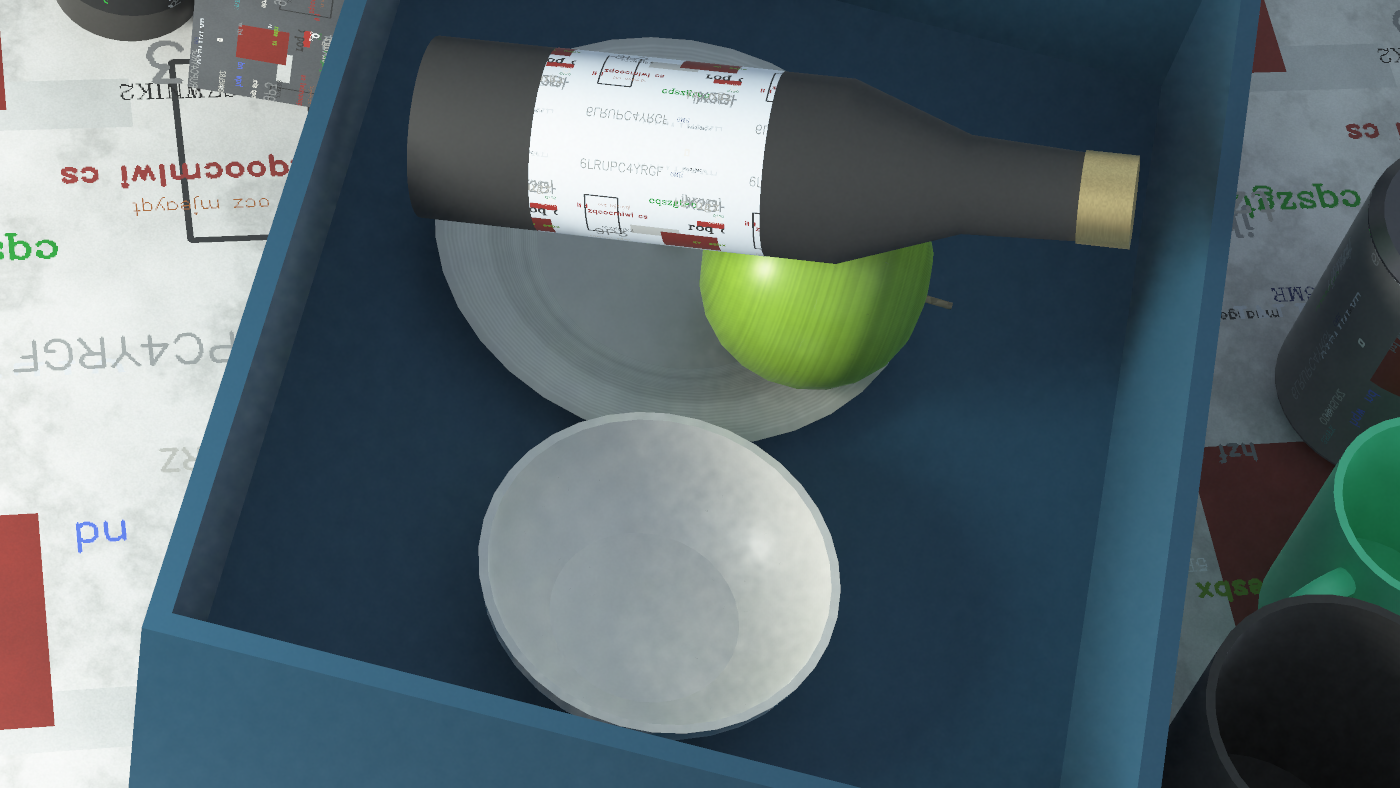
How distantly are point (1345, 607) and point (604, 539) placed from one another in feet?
0.818

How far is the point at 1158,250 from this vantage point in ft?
4.026

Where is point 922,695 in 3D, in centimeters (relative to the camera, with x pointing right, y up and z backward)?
(7.5, -10.1, -115.8)

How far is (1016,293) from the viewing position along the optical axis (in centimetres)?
125.3

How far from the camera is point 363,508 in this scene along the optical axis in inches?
45.60

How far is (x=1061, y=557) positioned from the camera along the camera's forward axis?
47.09 inches

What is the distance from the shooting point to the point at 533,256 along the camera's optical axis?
1219mm

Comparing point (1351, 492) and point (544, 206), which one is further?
point (1351, 492)

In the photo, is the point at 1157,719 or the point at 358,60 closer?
the point at 1157,719

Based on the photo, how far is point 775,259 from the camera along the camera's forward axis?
1142mm

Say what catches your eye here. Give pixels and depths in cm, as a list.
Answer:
- bowl (658, 574): 116.0 cm

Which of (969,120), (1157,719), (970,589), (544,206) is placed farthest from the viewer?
(969,120)

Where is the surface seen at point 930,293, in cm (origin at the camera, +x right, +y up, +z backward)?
(8.3, 3.6, -124.6)

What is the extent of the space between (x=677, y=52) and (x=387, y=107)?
108mm

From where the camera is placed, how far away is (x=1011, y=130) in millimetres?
1293

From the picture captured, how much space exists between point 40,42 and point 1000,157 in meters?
0.366

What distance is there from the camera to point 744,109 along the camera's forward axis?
1.093 m

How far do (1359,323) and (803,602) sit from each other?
0.709ft
